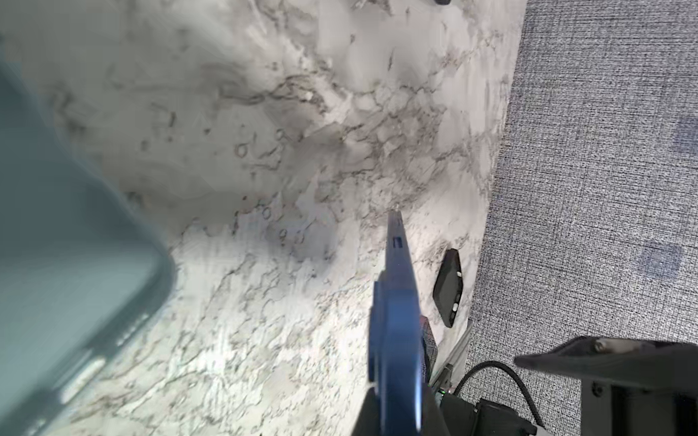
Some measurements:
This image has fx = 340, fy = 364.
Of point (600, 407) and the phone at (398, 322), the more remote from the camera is point (600, 407).
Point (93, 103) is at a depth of 10.3 centimetres.
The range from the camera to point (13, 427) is 10.4 centimetres.
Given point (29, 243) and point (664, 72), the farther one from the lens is point (664, 72).
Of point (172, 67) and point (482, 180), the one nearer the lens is point (172, 67).
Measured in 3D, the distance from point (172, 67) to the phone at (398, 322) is 10.6 centimetres.
